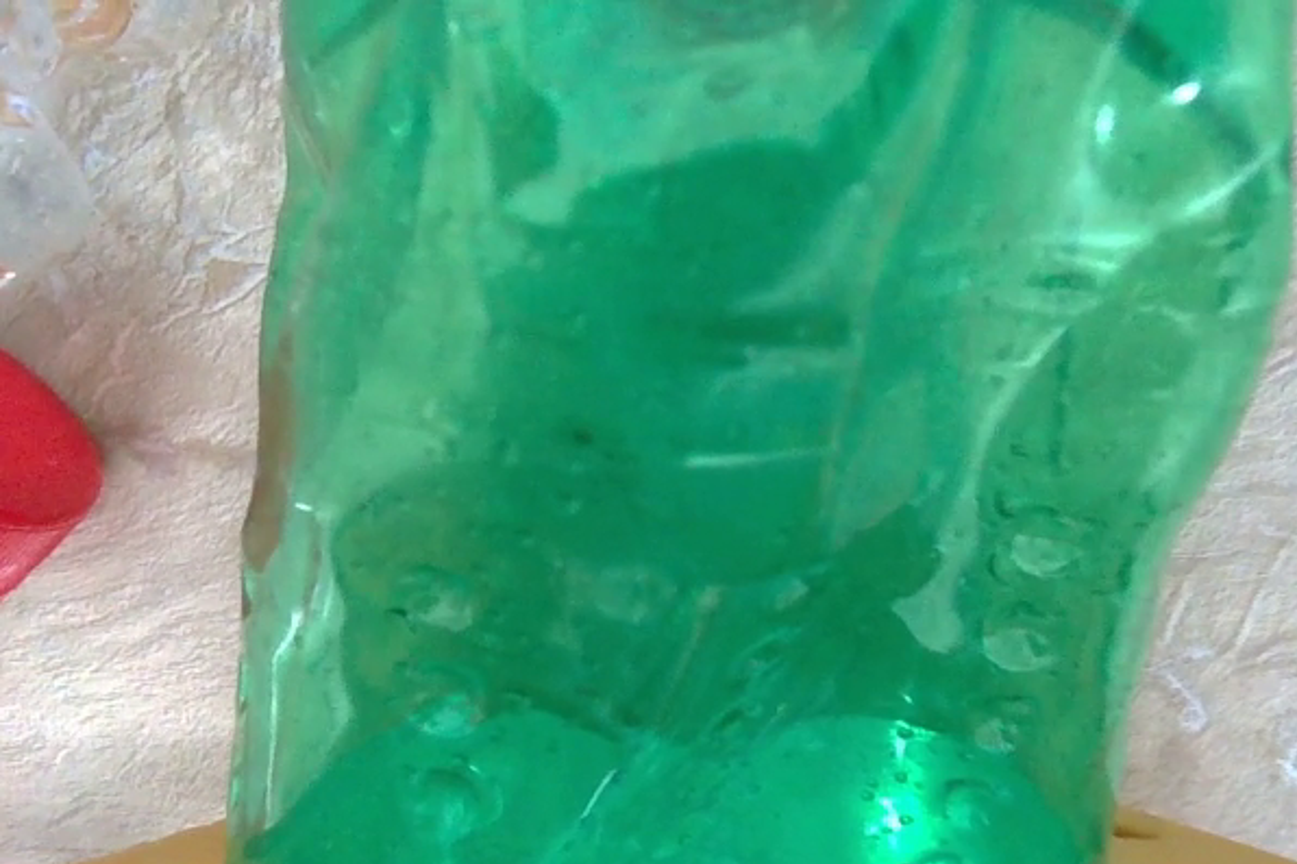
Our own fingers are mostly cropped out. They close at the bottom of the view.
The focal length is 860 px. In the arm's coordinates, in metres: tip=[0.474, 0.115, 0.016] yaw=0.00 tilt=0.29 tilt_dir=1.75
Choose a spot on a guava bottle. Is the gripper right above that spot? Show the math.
Guava bottle: at (762, 371)
Where the gripper would land: (698, 815)
Gap right in the image ≈ 0.006 m
Gap up in the image ≈ 0.050 m
Image right, in the arm's axes = (cos(yaw), sin(yaw)) = (cos(0.00), sin(0.00)) = (1.000, 0.000)
Image up, in the arm's axes = (-sin(yaw), cos(yaw)) = (0.000, 1.000)
Move = gap right × image right + gap up × image up = 0.006 × (1.000, 0.000) + 0.050 × (0.000, 1.000) = (0.006, 0.050) m
Goal = tip + move = (0.474, 0.115) + (0.006, 0.050) = (0.480, 0.165) m
Length of the move = √(0.006² + 0.050²) = 0.050 m
Lined up (within 0.02 m)? 0.050 ≥ 0.02, so no
